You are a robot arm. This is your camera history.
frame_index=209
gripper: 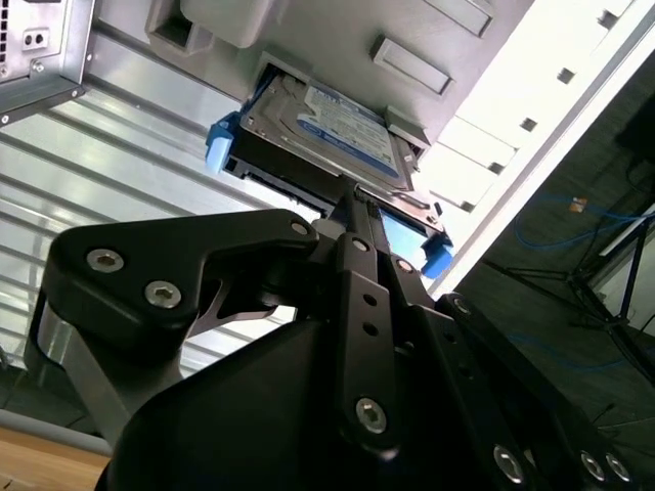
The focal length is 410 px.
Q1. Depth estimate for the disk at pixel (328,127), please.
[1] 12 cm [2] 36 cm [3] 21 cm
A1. 3

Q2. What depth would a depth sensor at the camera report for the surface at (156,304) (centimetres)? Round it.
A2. 7 cm

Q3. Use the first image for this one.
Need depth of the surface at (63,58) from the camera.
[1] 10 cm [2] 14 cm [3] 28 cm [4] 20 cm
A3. 3

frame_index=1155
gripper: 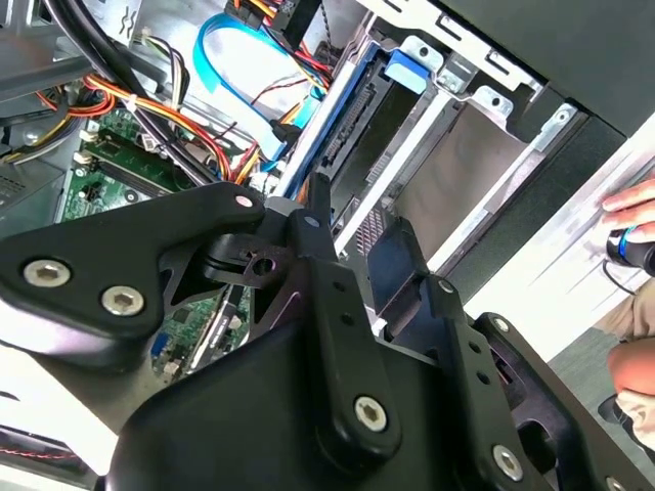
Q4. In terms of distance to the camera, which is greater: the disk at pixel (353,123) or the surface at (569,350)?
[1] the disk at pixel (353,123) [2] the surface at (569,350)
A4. 2

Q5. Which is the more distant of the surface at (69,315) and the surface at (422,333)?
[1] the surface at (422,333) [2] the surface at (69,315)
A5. 1

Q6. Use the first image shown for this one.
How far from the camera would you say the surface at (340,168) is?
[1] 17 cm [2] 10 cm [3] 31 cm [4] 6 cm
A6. 1

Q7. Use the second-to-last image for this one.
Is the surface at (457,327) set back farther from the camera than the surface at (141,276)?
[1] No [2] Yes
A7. 2

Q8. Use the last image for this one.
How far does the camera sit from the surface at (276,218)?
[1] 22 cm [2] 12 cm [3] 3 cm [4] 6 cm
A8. 2

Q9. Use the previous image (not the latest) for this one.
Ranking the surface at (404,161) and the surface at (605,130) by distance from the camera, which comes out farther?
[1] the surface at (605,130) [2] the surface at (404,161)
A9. 1

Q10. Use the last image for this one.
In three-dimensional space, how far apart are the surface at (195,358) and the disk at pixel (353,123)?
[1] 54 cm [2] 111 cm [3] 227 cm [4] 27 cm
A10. 4

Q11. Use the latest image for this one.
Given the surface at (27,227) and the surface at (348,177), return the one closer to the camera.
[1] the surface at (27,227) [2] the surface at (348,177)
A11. 2

